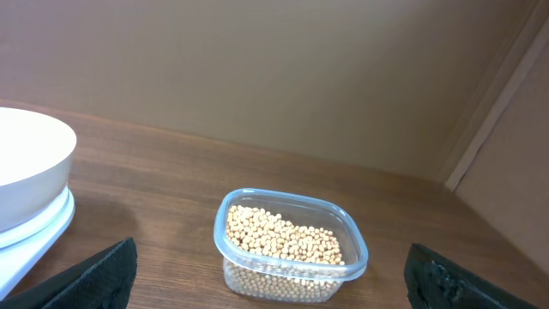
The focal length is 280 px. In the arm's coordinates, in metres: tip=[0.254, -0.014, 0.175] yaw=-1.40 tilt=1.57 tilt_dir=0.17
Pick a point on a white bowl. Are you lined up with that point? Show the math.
White bowl: pixel (37, 136)
Where the gripper would land if lowered straight down: below the picture
Offset right in the picture: about -0.257 m
Offset up in the picture: about 0.228 m
Picture right, in the arm's axes = (cos(yaw), sin(yaw)) = (cos(-1.40), sin(-1.40)) = (0.170, -0.985)
Picture up, in the arm's axes = (-sin(yaw), cos(yaw)) = (0.985, 0.170)
Move = offset right * picture right + offset up * picture up = -0.257 * (0.170, -0.985) + 0.228 * (0.985, 0.170) = (0.181, 0.292) m
New position = tip + move = (0.254, -0.014) + (0.181, 0.292) = (0.435, 0.278) m
Length of the move = sqrt(0.181^2 + 0.292^2) = 0.344 m
Lined up (within 0.02 m)? 0.344 >= 0.02, so no
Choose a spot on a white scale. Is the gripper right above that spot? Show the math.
White scale: pixel (29, 239)
Where the gripper would land if lowered straight down: below the picture
Offset right in the picture: about -0.198 m
Offset up in the picture: about 0.131 m
Picture right, in the arm's axes = (cos(yaw), sin(yaw)) = (cos(-1.40), sin(-1.40)) = (0.170, -0.985)
Picture up, in the arm's axes = (-sin(yaw), cos(yaw)) = (0.985, 0.170)
Move = offset right * picture right + offset up * picture up = -0.198 * (0.170, -0.985) + 0.131 * (0.985, 0.170) = (0.095, 0.217) m
New position = tip + move = (0.254, -0.014) + (0.095, 0.217) = (0.349, 0.203) m
Length of the move = sqrt(0.095^2 + 0.217^2) = 0.237 m
Lined up (within 0.02 m)? 0.237 >= 0.02, so no
